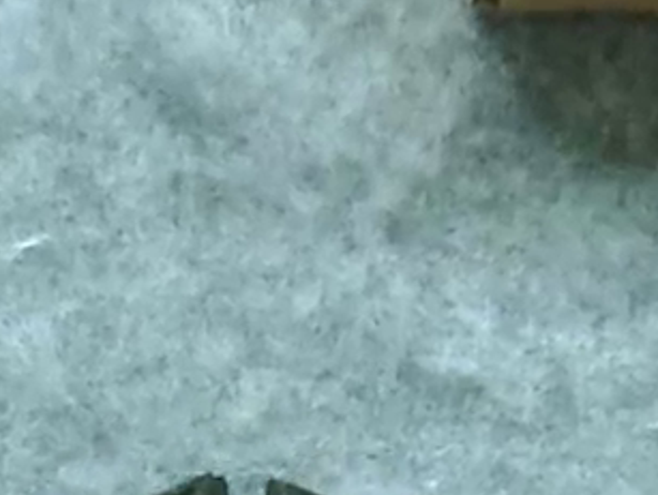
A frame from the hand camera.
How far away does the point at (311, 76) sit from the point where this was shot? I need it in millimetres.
~147 millimetres

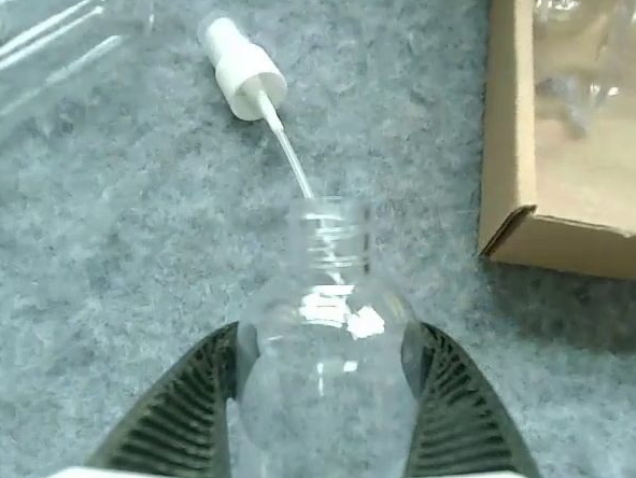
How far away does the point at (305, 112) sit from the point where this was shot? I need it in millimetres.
~193 millimetres

